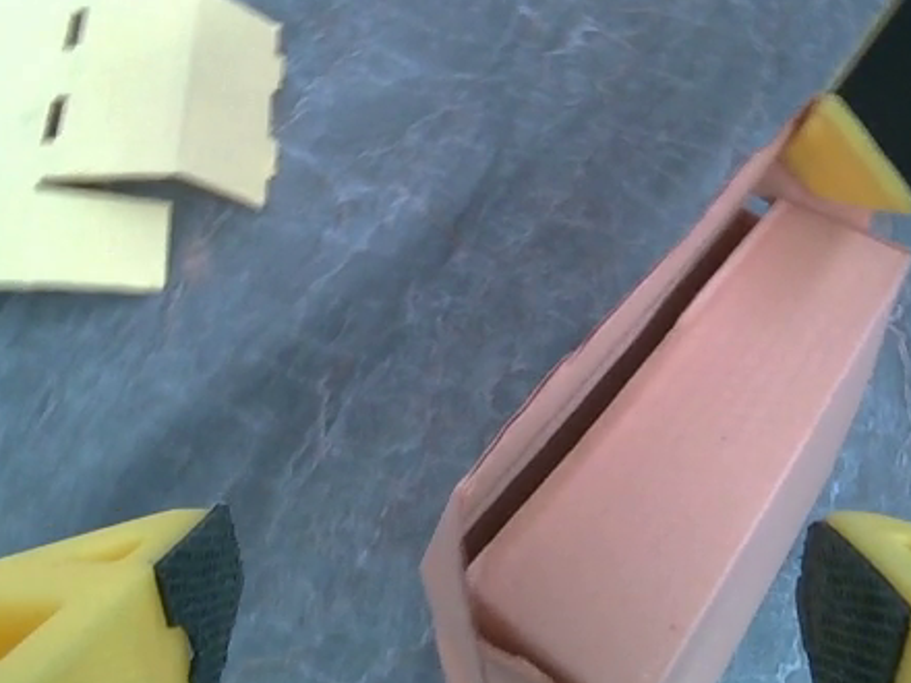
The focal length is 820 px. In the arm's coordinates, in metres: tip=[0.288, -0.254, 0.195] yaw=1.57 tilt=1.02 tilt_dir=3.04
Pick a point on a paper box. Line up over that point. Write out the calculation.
Paper box: pixel (605, 557)
Going straight down, the gripper lands at: (473, 626)
Error right in the picture ≈ 0.025 m
Error up in the picture ≈ 0.012 m
Picture right, in the arm's axes = (cos(yaw), sin(yaw)) = (cos(1.57), sin(1.57)) = (0.001, 1.000)
Picture up, in the arm's axes = (-sin(yaw), cos(yaw)) = (-1.000, 0.001)
Move = error right × picture right + error up × picture up = 0.025 × (0.001, 1.000) + 0.012 × (-1.000, 0.001) = (-0.012, 0.025) m
New position = tip + move = (0.288, -0.254) + (-0.012, 0.025) = (0.276, -0.229) m
Distance to move = √((-0.012)² + 0.025²) = 0.028 m
Lined up to begin with (within 0.02 m)? 0.028 ≥ 0.02, so no
